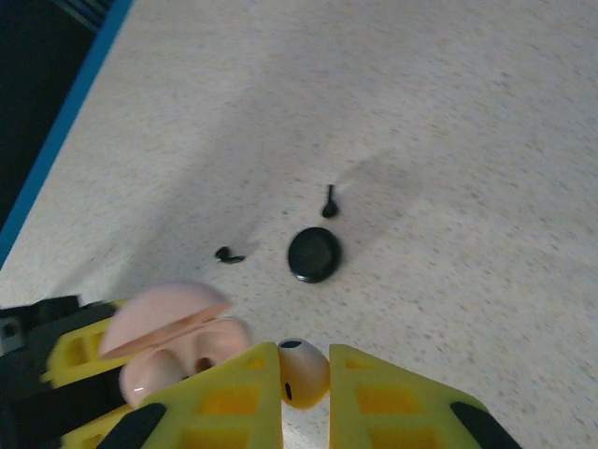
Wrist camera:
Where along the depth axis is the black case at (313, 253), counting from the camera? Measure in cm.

31.2 centimetres

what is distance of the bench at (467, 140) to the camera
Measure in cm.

29.6 centimetres

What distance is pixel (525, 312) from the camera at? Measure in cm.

24.7 centimetres

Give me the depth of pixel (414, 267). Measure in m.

0.288 metres

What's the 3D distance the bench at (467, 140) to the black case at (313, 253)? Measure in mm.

156 millimetres

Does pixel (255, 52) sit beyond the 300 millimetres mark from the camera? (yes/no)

yes

